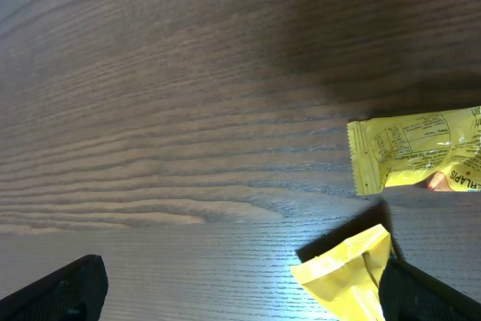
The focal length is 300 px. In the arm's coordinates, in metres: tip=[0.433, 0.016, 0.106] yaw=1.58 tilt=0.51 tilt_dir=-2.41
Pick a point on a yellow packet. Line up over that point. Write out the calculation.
Yellow packet: at (469, 144)
Going straight down, the gripper lands at: (298, 203)
Error right in the picture ≈ 0.087 m
Error up in the picture ≈ 0.041 m
Picture right, in the arm's axes = (cos(yaw), sin(yaw)) = (cos(1.58), sin(1.58)) = (-0.009, 1.000)
Picture up, in the arm's axes = (-sin(yaw), cos(yaw)) = (-1.000, -0.009)
Move = error right * picture right + error up * picture up = 0.087 * (-0.009, 1.000) + 0.041 * (-1.000, -0.009) = (-0.042, 0.087) m
Target = tip + move = (0.433, 0.016) + (-0.042, 0.087) = (0.391, 0.103) m
Distance to move = sqrt((-0.042)^2 + 0.087^2) = 0.097 m
Lined up before moving (within 0.02 m)? 0.097 >= 0.02, so no
